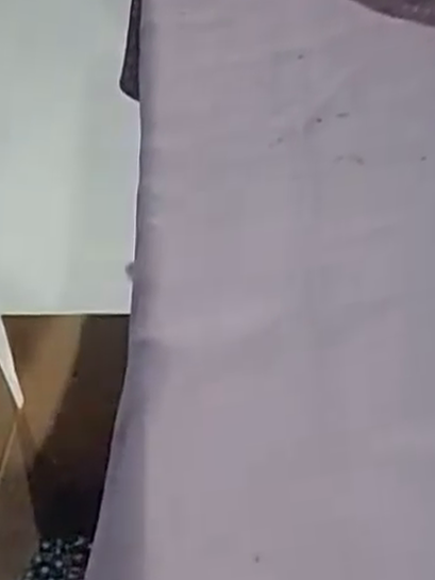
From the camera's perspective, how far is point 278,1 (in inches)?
25.91

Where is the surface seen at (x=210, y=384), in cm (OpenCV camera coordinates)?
(-0.4, 4.6, 39.2)

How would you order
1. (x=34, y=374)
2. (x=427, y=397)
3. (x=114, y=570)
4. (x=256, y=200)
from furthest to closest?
(x=34, y=374)
(x=256, y=200)
(x=427, y=397)
(x=114, y=570)

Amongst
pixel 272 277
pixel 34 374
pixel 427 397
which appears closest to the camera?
pixel 427 397

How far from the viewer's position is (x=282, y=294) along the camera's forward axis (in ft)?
1.398

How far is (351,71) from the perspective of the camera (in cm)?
56.8

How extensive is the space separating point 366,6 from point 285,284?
1.027 feet

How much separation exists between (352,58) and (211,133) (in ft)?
0.409

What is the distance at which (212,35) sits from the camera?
62.7 cm

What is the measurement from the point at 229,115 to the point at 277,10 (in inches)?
5.80

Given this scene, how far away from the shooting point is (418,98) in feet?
1.780

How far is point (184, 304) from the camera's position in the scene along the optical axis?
1.401 ft

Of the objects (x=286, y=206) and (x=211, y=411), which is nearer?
(x=211, y=411)

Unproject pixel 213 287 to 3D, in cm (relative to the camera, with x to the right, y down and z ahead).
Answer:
(-0.2, -0.1, 43.5)

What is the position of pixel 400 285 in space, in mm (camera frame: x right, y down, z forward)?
(96, -2, 422)

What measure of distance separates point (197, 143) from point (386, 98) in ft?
0.428

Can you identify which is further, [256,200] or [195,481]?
[256,200]

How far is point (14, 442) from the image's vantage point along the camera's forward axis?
0.762 meters

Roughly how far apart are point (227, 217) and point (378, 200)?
0.289ft

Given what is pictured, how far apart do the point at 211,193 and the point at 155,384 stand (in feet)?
0.487

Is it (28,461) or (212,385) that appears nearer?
(212,385)

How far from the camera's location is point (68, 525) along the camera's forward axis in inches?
32.36

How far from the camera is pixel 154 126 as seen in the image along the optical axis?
55.8 cm
